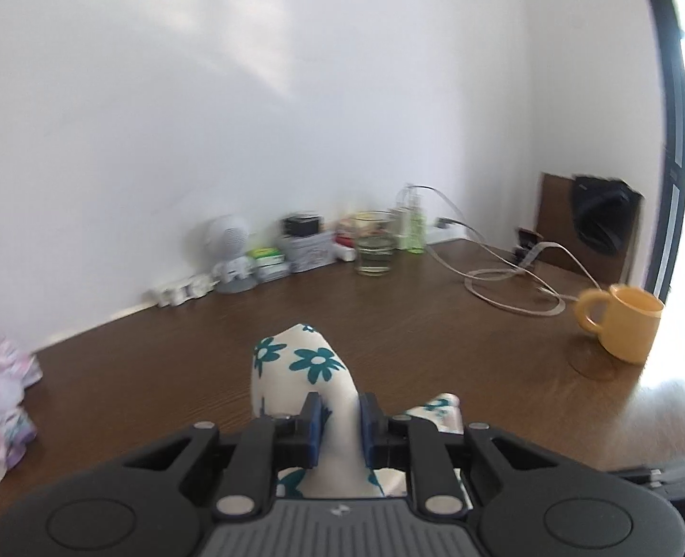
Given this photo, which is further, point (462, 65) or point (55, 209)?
point (462, 65)

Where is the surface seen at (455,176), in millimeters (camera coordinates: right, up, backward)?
(347, 321, -1031)

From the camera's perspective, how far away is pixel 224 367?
0.404 m

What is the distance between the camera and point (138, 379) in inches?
14.95

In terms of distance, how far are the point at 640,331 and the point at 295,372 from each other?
0.453 meters

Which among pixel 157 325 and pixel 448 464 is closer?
pixel 448 464

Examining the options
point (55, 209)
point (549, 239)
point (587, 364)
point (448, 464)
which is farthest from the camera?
point (549, 239)

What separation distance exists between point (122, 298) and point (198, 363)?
0.878ft

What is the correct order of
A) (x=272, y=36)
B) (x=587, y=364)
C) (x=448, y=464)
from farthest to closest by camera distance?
1. (x=272, y=36)
2. (x=587, y=364)
3. (x=448, y=464)

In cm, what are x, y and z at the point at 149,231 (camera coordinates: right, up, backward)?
(-34.0, 9.1, -56.0)

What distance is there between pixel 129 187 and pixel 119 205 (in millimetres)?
36

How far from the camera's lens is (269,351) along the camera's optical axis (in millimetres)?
177

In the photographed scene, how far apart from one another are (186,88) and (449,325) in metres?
0.593

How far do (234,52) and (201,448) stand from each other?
2.275ft

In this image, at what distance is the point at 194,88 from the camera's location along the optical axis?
0.533 m

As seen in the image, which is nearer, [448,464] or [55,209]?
[448,464]

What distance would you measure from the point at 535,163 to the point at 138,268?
58.00 inches

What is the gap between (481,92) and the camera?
1014mm

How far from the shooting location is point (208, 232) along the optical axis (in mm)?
597

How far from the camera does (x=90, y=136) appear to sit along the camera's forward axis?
444 mm

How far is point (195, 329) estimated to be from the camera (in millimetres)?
494

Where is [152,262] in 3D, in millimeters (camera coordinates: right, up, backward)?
(-342, 37, -577)

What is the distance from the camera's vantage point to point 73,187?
448mm
